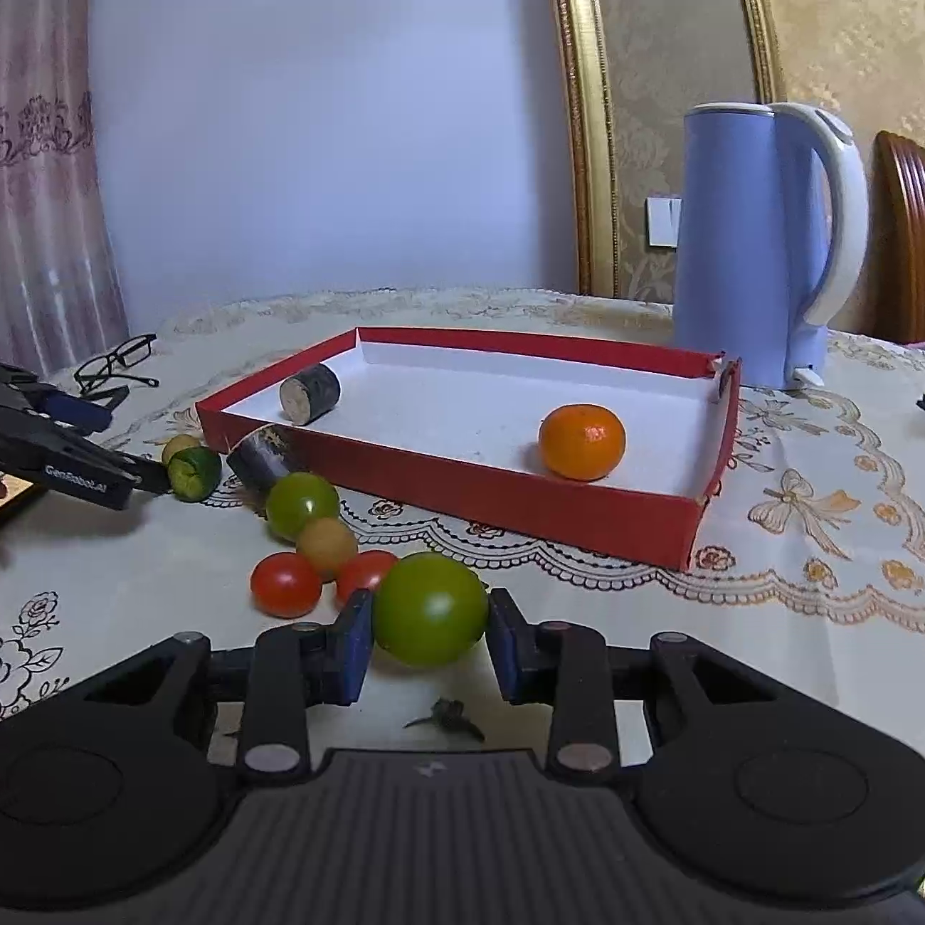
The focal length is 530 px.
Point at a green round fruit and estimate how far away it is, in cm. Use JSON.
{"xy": [429, 605], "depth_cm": 12.9}
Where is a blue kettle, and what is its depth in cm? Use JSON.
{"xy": [761, 277], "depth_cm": 32.8}
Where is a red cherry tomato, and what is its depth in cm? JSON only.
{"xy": [283, 583], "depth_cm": 19.3}
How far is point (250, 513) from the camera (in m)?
0.277
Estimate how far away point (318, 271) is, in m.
1.122
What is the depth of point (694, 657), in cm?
7.8
